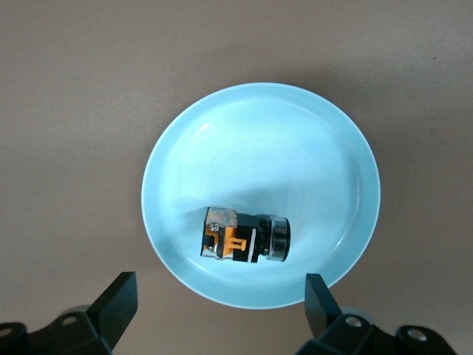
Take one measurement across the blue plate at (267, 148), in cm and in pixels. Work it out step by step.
Physical size ≈ 18.4 cm
Opposite edges: (156, 251), (364, 139)
Apparent size = √((364 - 156)² + (251 - 139)²) = 236 px
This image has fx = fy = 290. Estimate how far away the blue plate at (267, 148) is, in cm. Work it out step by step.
Depth = focal length · physical size / apparent size = 290 · 18.4 / 236 = 22.6 cm
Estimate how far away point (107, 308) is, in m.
0.117
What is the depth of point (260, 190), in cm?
23.4
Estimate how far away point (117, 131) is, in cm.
22.8
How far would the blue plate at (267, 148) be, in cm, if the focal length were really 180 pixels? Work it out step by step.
Depth = focal length · physical size / apparent size = 180 · 18.4 / 236 = 14.0 cm
